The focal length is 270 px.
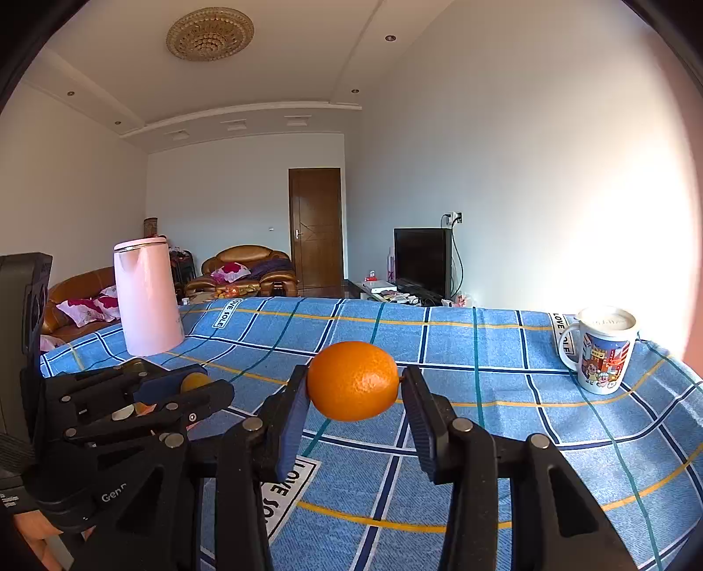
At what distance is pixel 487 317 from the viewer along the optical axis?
39.3 cm

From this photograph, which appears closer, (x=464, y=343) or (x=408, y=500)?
(x=408, y=500)

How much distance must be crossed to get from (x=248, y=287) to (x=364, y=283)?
1.443 m

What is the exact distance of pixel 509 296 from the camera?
1.278 metres

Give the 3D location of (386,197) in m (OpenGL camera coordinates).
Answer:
(0.338, 1.131, -2.741)

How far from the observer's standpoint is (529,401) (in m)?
0.251

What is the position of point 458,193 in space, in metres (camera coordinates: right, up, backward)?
(0.681, 0.722, -1.592)

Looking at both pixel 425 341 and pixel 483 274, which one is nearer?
pixel 425 341

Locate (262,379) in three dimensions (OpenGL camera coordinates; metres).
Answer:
(-0.126, -0.104, -0.341)

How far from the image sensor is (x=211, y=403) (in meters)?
0.133

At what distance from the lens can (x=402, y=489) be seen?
169 millimetres

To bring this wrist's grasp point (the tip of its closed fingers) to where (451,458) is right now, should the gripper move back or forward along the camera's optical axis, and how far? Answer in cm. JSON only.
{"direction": "back", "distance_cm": 6.3}

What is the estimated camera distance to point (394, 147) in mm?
2372

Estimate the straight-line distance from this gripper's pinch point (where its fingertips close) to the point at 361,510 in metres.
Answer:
0.116

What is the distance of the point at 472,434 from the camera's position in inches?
2.77

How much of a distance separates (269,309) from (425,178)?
6.270 feet

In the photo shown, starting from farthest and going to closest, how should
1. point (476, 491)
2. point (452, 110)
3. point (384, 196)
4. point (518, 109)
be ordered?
1. point (384, 196)
2. point (452, 110)
3. point (518, 109)
4. point (476, 491)

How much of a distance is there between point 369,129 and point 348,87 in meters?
0.655

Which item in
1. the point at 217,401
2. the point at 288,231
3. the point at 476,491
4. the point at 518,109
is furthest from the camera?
the point at 288,231

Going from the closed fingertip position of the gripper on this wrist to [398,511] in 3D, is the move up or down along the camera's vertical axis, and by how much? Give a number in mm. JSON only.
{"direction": "down", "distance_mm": 113}

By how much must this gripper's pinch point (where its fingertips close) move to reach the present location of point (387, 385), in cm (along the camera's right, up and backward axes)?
(1.2, 0.4, 2.6)

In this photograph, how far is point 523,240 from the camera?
1134 mm

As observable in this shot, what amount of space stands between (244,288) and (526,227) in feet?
9.361

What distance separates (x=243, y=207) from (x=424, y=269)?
3.367 m

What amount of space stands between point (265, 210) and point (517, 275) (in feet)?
12.767

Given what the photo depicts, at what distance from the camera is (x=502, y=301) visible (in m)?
1.337

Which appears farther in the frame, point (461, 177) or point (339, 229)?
point (339, 229)
